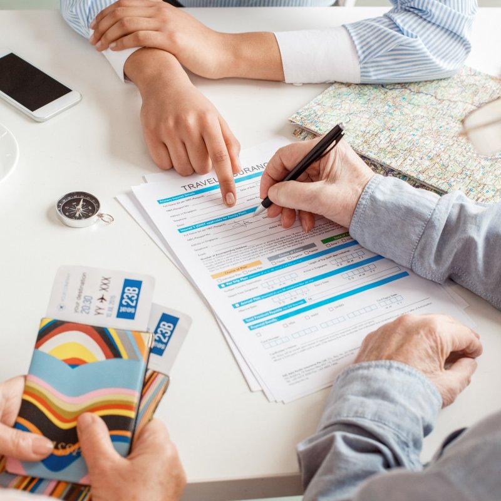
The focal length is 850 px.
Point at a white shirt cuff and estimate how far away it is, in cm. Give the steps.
Location: (319, 56)
Opposite edges: (280, 51), (359, 62)
Apparent span = √((359 − 280)² + (62 − 51)²) = 80 px
Real span ≈ 9.1 cm
Distance from the camera = focal length × real span / apparent span = 850 × 9.1 / 80 = 96.7 cm
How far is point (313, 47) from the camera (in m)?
0.972
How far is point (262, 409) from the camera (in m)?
0.695
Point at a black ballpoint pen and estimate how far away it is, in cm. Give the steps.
Location: (309, 160)
Opposite edges: (252, 215), (344, 125)
Apparent span = √((344 − 252)² + (215 − 125)²) = 129 px
Real span ≈ 12.3 cm
Distance from the camera = focal length × real span / apparent span = 850 × 12.3 / 129 = 81.0 cm
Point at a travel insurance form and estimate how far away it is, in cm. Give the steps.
Location: (282, 279)
Opposite edges: (134, 186), (470, 322)
Apparent span = √((470 − 134)² + (322 − 186)²) = 362 px
Real span ≈ 33.2 cm
Distance from the camera = focal length × real span / apparent span = 850 × 33.2 / 362 = 78.0 cm
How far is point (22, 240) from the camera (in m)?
0.784
